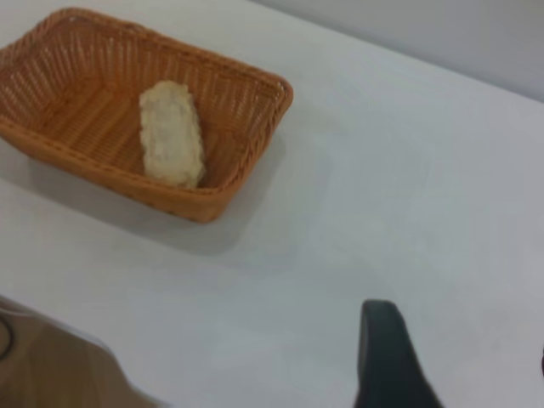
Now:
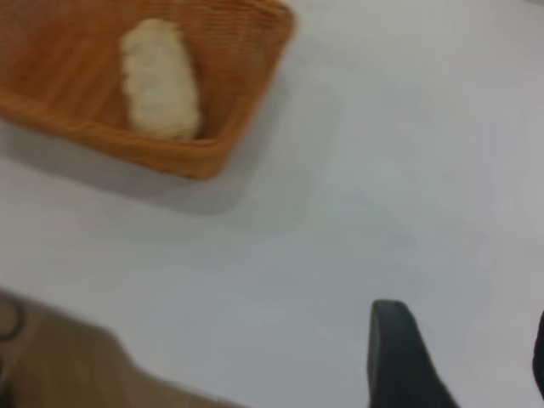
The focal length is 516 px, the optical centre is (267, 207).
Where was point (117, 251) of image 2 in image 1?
[119, 281]
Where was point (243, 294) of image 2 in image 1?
[230, 328]
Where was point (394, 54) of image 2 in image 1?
[378, 126]
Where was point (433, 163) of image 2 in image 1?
[407, 224]
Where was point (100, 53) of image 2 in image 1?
[119, 107]
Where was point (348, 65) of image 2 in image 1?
[337, 133]
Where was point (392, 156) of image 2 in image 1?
[371, 215]
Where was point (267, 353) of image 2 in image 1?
[247, 383]
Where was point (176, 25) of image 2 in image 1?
[188, 87]
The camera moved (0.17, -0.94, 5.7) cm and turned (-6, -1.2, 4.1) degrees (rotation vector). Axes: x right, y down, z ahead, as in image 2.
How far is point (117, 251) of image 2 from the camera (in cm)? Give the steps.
Same point in image 1: (119, 281)
Lens distortion: small
With the camera's turn undone = (119, 281) rotated by (6, 1.2, -4.1) degrees = (136, 236)
Disparity in x = 136 - 117 = 19 px
Pixels from centre = 136 - 267 = -131 px
Depth = (focal length * move right - pixels from centre * move ahead) / disparity = (516 * 0.17 - (-131) * 5.7) / 19 = (87.72 - (-746.7)) / 19 = 834.42 / 19 = 43.9 cm
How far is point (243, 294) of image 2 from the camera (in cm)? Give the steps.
Same point in image 1: (230, 328)
Lens distortion: small
With the camera's turn undone = (230, 328) rotated by (6, 1.2, -4.1) degrees = (248, 274)
Disparity in y = 274 - 294 = -20 px
Pixels from centre = 274 - 207 = 67 px
Depth = (focal length * move down - pixels from centre * move ahead) / disparity = (516 * (-0.94) - 67 * 5.7) / (-20) = (-485.04 - 381.9) / (-20) = -866.94 / (-20) = 43.3 cm
